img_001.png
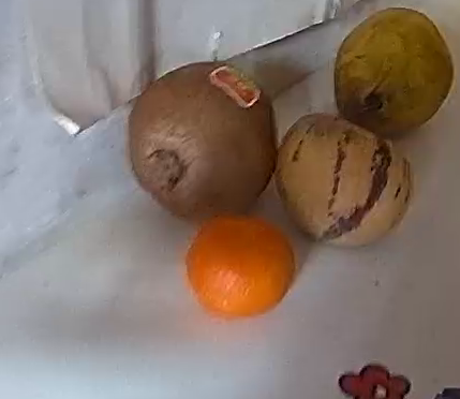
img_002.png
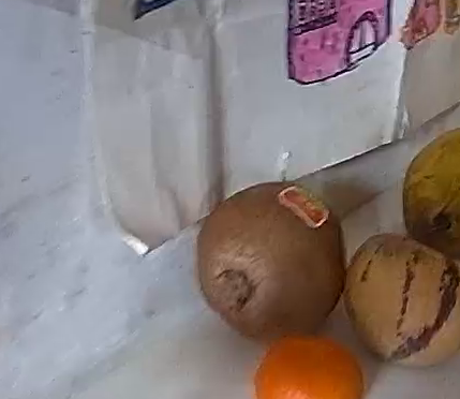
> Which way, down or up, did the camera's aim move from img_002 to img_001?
down
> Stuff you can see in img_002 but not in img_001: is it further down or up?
up
